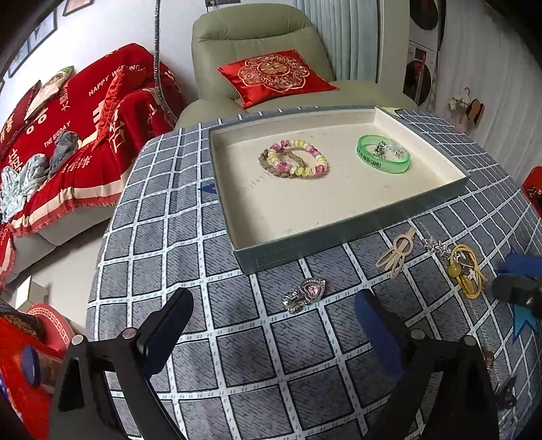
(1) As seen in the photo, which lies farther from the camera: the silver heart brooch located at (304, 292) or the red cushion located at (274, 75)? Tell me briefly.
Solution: The red cushion, I'd say.
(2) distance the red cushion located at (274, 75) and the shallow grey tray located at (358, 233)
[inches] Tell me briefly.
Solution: Looks like 33.1 in.
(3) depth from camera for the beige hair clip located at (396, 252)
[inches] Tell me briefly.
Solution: Roughly 6.0 in from the viewpoint.
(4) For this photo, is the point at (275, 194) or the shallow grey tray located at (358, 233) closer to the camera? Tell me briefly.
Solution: The shallow grey tray located at (358, 233) is nearer.
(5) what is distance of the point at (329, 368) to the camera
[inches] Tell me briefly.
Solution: Approximately 4.3 in.
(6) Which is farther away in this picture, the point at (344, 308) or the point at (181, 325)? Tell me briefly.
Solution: The point at (344, 308) is more distant.
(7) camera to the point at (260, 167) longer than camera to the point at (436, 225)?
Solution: yes
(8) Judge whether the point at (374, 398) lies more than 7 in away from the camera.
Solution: no
